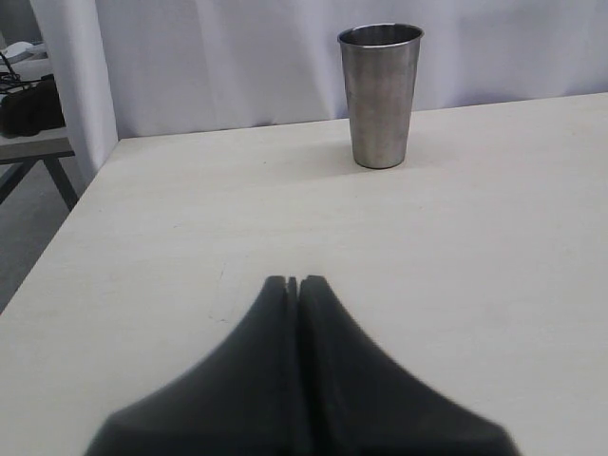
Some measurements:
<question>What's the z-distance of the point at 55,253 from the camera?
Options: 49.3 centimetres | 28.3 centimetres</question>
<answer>49.3 centimetres</answer>
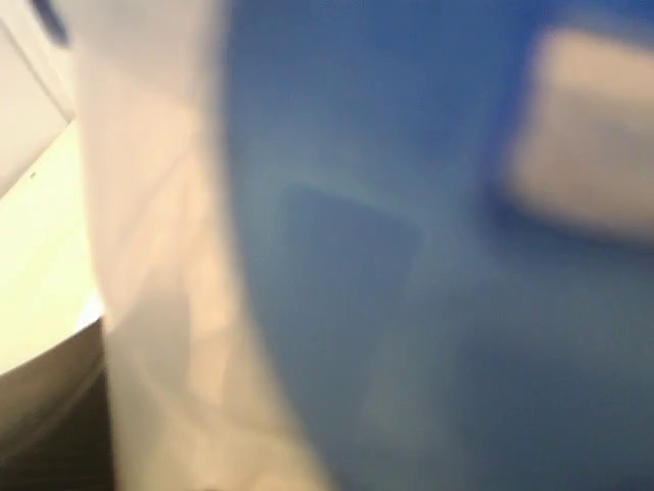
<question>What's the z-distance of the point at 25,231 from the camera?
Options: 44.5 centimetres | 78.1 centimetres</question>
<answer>44.5 centimetres</answer>
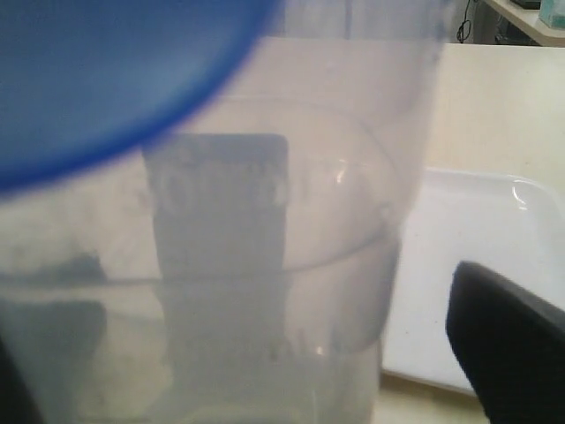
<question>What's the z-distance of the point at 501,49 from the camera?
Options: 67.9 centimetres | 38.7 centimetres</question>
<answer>67.9 centimetres</answer>
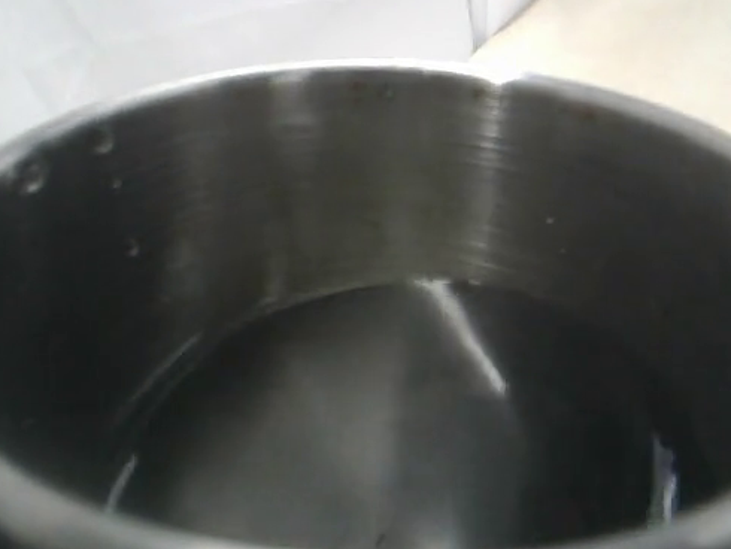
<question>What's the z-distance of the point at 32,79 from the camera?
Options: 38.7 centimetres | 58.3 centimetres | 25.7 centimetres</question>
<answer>38.7 centimetres</answer>
